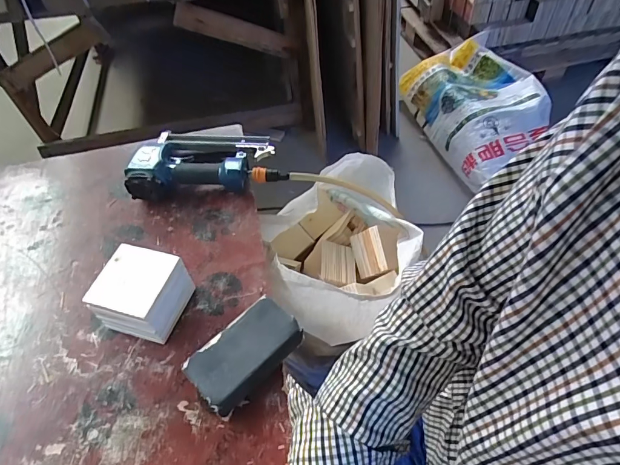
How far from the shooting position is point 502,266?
28.1 cm

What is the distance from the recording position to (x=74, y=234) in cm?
64.1

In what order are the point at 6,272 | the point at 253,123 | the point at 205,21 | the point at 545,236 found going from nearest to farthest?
the point at 545,236, the point at 6,272, the point at 205,21, the point at 253,123

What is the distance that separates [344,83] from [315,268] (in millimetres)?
932

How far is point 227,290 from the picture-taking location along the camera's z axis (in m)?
0.57

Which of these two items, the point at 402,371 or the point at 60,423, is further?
the point at 60,423

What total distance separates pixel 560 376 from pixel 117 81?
6.378 feet

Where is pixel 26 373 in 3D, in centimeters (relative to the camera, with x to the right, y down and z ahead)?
(-36.2, 18.1, 50.7)

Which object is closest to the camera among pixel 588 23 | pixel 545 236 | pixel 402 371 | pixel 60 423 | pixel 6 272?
pixel 545 236

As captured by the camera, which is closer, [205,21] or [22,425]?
[22,425]

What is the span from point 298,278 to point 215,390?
0.637 feet

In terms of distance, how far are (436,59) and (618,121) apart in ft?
5.91

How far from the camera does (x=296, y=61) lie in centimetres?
148.8

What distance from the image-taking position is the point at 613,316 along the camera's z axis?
0.650 ft

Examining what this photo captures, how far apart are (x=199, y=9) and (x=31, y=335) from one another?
1012 mm

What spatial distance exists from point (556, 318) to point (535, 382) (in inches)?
1.74

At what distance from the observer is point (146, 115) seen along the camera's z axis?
189.5 centimetres

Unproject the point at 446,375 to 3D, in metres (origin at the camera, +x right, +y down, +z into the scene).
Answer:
(0.124, 0.130, 0.352)

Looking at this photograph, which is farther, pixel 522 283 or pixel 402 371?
pixel 402 371

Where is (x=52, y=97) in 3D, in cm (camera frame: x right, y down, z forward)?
(-90.4, -47.6, 139.4)

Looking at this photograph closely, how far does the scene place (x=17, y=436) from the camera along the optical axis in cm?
46.4

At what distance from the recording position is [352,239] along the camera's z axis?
789mm

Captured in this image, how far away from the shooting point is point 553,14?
1.79 meters
